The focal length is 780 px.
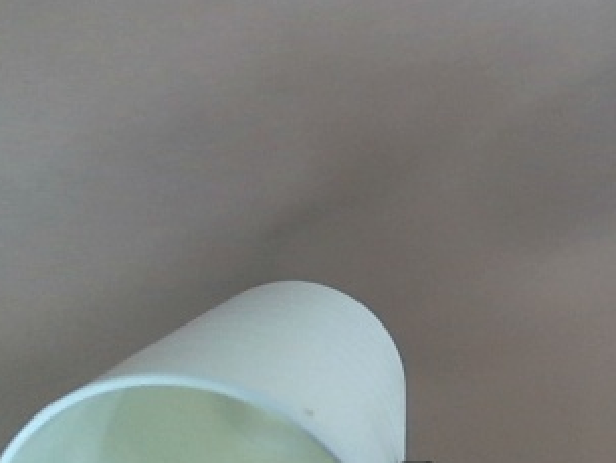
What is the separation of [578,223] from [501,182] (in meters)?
0.035

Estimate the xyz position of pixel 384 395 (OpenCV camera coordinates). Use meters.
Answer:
(0.018, 0.037, 0.178)

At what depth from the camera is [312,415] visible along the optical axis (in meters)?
0.139

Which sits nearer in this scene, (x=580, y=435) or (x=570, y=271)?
(x=570, y=271)

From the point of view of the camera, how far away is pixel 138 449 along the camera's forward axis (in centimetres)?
20.1

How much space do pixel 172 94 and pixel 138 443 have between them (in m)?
0.156

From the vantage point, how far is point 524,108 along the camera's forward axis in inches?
11.47

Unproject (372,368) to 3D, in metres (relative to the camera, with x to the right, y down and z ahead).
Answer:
(0.015, 0.032, 0.181)

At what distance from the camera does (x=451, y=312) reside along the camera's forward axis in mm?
322

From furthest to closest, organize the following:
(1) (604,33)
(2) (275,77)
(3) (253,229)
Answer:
(3) (253,229) → (2) (275,77) → (1) (604,33)

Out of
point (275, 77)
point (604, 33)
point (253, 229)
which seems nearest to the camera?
point (604, 33)

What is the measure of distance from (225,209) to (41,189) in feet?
0.247

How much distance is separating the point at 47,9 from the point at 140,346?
14.2cm

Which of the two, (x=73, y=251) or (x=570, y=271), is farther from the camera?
(x=73, y=251)

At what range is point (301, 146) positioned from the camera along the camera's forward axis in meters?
0.312

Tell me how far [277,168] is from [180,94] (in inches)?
1.84

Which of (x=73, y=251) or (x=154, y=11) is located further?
(x=73, y=251)

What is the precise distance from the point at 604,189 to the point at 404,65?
92 millimetres

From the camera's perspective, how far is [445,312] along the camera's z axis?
0.323 m

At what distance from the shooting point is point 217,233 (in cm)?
33.0

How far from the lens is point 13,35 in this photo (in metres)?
0.320

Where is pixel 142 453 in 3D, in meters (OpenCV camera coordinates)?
(-0.040, 0.055, 0.202)

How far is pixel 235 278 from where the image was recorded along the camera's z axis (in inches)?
13.18
